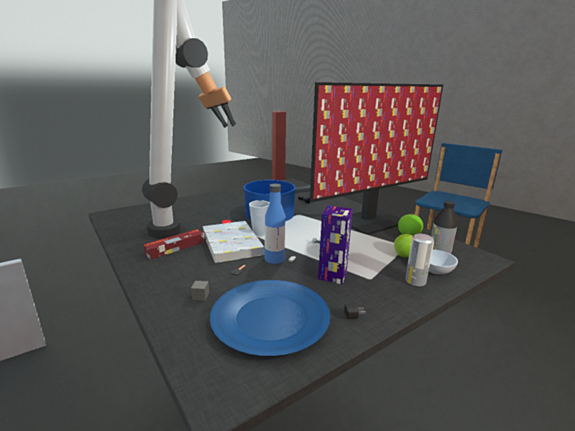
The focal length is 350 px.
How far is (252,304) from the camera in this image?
824 mm

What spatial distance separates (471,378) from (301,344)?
4.421ft

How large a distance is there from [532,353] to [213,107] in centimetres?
195.2

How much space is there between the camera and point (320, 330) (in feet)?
2.38

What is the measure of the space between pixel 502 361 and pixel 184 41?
6.531 feet

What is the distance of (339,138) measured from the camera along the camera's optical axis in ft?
3.66

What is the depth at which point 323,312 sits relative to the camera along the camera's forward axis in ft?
2.57

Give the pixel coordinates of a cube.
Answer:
(200, 290)

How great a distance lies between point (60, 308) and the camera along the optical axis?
2051 millimetres

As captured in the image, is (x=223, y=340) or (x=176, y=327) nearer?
(x=223, y=340)

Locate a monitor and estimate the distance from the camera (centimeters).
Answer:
[371, 143], 119.8 centimeters

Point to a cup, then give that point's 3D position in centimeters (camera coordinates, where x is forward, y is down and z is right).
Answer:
[258, 216], at (116.0, 0.4, -9.8)

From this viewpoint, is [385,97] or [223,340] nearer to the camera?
[223,340]

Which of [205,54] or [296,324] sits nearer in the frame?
[296,324]

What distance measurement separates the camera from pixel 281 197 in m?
1.27

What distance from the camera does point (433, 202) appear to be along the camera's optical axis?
2577 millimetres

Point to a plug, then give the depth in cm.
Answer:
(353,311), 77.4 cm

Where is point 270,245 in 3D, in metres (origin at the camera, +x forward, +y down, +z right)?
(0.998, 0.086, -0.049)

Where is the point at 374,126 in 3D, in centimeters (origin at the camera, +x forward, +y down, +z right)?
(117.9, -30.5, 29.6)

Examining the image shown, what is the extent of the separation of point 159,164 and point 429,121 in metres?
1.00

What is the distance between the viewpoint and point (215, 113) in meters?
1.25
